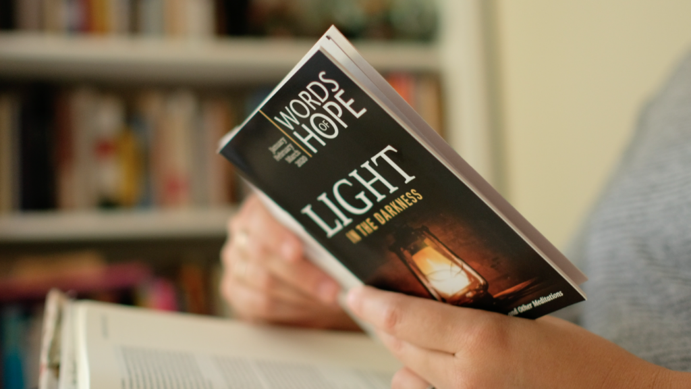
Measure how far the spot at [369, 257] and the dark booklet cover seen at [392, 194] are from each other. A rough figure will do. 50 mm
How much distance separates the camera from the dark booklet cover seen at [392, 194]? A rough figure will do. 276 mm
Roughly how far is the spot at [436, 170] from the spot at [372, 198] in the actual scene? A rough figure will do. 42 mm
